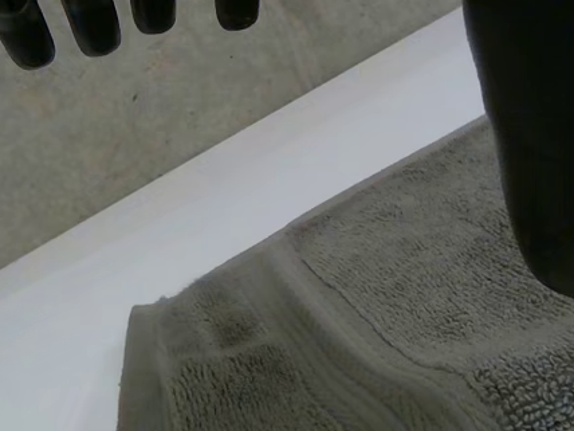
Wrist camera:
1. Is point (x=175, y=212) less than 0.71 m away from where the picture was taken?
Yes.
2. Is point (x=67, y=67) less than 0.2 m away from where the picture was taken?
No.
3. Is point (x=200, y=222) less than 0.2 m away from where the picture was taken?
No.
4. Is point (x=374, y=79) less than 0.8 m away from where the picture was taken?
Yes.
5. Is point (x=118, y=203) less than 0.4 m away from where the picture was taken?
No.
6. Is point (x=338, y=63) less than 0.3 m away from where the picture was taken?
No.
